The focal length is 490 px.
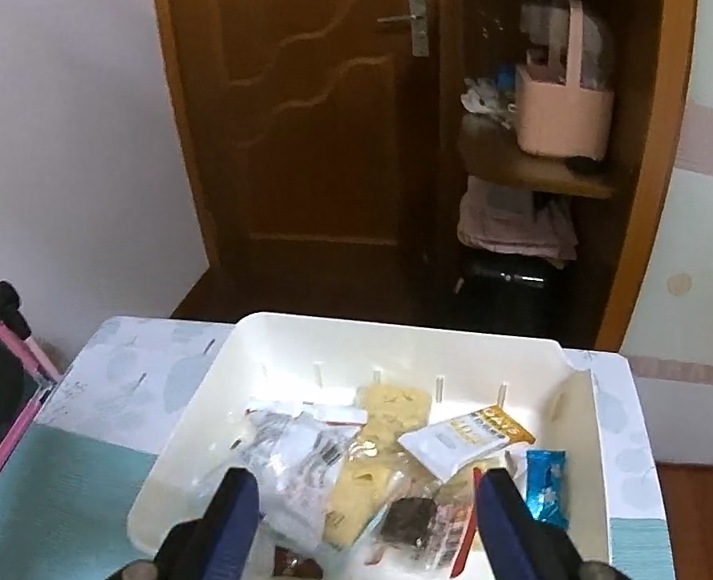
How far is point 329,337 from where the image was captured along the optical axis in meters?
0.434

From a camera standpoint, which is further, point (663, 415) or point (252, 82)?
point (252, 82)

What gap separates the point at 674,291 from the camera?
2.512 ft

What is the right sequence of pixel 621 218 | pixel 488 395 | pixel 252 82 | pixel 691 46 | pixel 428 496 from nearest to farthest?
1. pixel 428 496
2. pixel 488 395
3. pixel 691 46
4. pixel 621 218
5. pixel 252 82

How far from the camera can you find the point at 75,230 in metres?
1.099

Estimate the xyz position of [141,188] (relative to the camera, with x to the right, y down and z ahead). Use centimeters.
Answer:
(-63.6, -31.4, 134.5)

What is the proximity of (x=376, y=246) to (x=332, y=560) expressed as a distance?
4.384 feet

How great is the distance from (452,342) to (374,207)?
1160 millimetres

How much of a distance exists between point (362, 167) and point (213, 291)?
0.718 metres

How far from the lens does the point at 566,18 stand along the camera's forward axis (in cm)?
69.7

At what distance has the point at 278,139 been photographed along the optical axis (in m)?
1.459

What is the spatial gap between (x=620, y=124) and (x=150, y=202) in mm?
1272

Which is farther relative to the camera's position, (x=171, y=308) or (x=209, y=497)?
(x=171, y=308)

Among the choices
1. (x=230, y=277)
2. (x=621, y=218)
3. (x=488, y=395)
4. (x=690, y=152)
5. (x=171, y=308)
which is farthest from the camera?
(x=230, y=277)

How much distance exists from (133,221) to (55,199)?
1.069ft

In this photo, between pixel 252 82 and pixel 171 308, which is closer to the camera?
pixel 252 82

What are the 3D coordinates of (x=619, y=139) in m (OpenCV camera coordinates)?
(0.452, -0.276, 0.741)

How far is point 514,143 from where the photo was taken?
3.047ft

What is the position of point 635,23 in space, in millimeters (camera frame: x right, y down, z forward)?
(431, -438, 601)

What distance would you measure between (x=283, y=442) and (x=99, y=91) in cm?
119.3

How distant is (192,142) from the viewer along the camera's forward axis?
1517 millimetres

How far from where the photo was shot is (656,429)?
0.967 m

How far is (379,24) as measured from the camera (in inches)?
46.86
